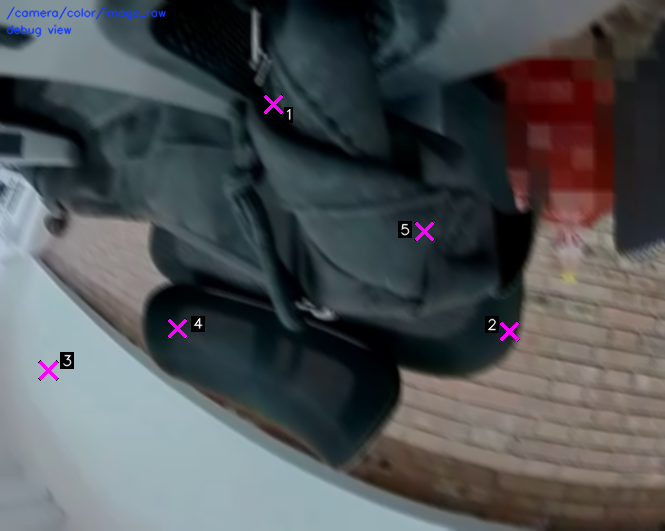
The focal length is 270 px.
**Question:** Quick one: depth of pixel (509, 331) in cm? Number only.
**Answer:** 21.8

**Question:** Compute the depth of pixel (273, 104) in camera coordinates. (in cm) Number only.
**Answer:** 7.9

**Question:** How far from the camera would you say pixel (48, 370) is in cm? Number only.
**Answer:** 106.9

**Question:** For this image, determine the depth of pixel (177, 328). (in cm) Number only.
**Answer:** 33.5

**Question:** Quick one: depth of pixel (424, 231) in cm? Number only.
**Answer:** 9.5

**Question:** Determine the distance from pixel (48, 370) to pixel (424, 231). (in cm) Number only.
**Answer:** 205.6

